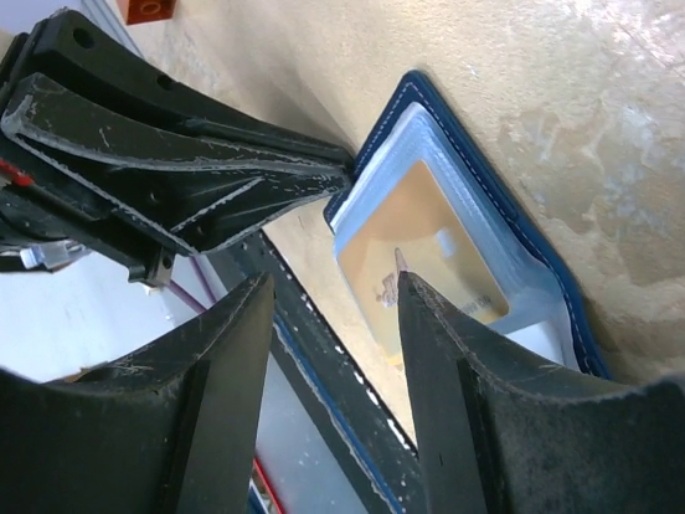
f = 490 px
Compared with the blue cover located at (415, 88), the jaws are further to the left in the image.
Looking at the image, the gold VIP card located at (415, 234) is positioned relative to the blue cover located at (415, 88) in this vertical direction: down.
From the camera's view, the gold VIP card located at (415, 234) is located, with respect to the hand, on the right.
